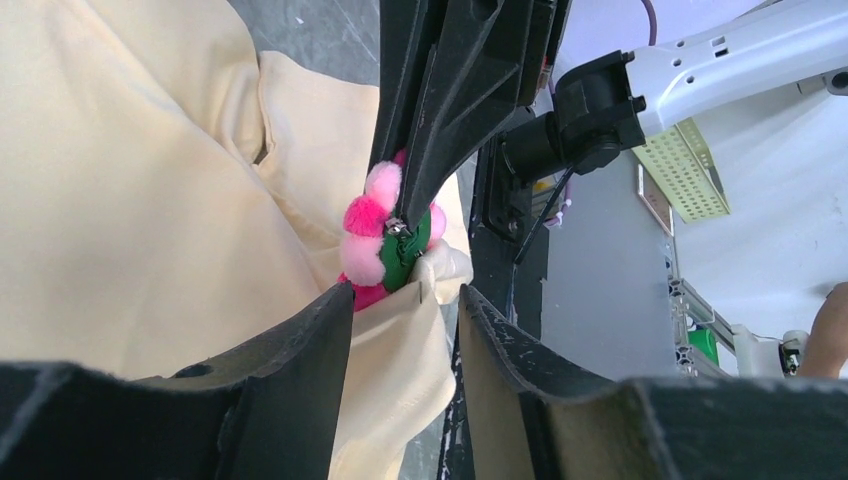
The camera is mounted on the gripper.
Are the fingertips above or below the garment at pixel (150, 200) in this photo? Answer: below
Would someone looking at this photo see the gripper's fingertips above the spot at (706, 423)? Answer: yes
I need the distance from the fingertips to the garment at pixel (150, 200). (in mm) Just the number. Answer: 165
